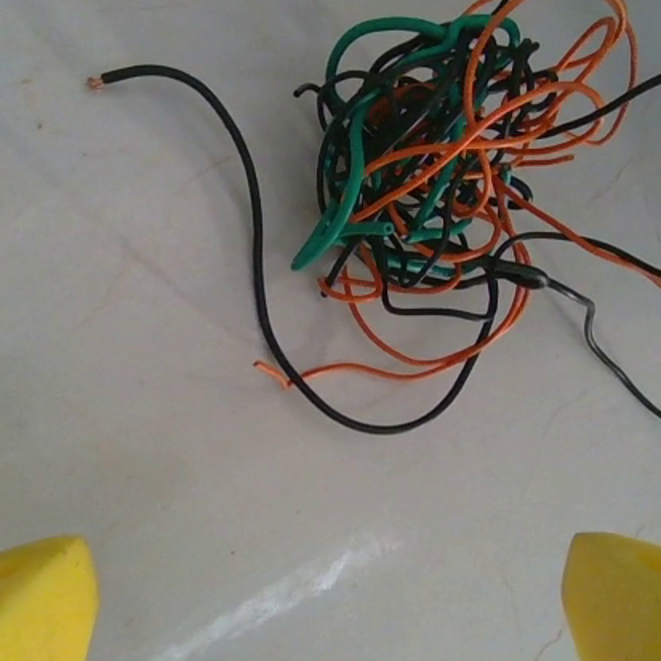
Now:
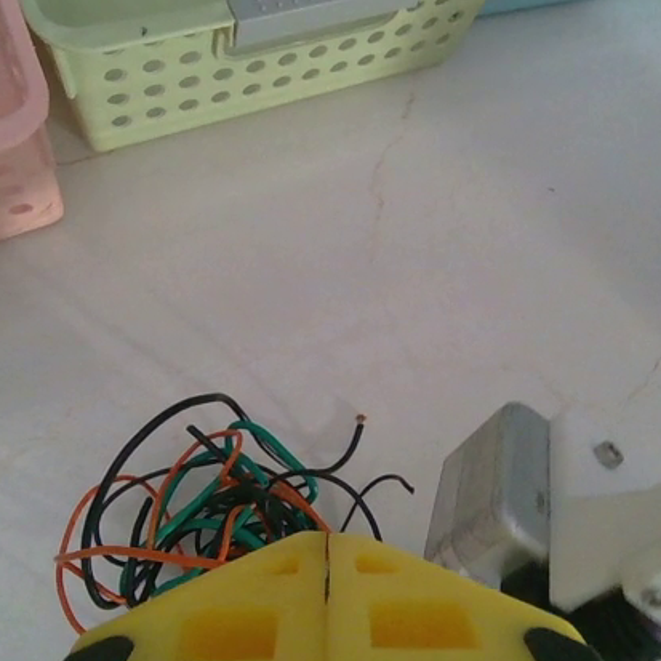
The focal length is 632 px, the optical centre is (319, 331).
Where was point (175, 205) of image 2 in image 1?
out of view
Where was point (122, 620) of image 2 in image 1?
on the gripper
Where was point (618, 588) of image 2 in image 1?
moved
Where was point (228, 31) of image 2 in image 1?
out of view
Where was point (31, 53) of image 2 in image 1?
out of view
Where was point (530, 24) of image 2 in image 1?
out of view
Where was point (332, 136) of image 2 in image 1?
out of view
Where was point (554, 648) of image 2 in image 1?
on the gripper
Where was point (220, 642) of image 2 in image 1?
on the gripper
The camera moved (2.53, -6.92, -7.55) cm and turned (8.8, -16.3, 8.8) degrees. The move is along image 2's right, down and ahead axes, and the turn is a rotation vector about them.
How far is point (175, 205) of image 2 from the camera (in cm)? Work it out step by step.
In image 1: out of view, so can't triangulate
Estimated depth ~ 27.9 cm
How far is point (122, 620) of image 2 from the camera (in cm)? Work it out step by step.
In image 1: it moves with the camera, so can't triangulate
Estimated depth ~ 6.8 cm
